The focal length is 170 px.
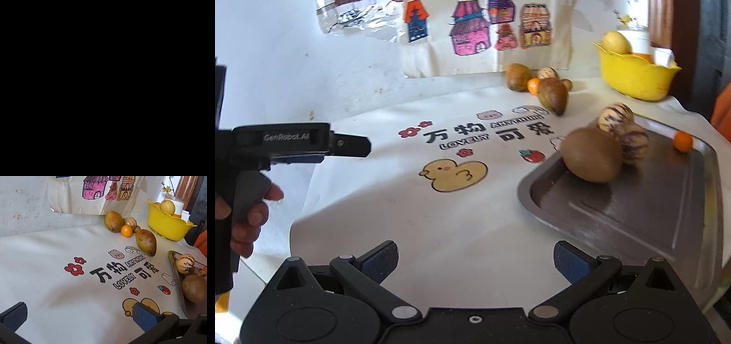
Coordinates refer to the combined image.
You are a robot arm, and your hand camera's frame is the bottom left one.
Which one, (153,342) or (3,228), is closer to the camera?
(153,342)

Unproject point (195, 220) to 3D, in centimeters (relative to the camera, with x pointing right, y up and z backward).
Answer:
(53.9, 22.8, -82.4)

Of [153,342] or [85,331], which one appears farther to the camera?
[85,331]

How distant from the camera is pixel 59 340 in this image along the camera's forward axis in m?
0.153

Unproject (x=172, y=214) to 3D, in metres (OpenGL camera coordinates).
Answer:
(0.249, 0.160, -0.531)

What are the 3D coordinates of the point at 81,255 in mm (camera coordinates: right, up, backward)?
(-41, 8, -303)

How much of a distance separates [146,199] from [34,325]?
0.624 meters

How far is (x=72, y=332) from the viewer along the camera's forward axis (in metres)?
0.166

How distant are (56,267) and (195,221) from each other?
873 mm

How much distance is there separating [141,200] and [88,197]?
301 millimetres

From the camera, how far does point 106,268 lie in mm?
298

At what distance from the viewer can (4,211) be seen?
0.243 meters

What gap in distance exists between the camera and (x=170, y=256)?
1.447 feet

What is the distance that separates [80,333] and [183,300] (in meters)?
0.201

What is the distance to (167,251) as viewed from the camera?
491 mm

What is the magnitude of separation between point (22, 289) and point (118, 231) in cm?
32.5

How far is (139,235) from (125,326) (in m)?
0.265

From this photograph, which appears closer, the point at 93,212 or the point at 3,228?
the point at 3,228

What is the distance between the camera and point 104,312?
0.686 ft

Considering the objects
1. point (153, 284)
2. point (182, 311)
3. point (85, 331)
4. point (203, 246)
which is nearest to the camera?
point (85, 331)

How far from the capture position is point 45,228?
34.0cm

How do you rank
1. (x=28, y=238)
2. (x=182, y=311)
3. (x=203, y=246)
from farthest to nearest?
(x=203, y=246), (x=28, y=238), (x=182, y=311)

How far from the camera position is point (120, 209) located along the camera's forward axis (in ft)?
1.676
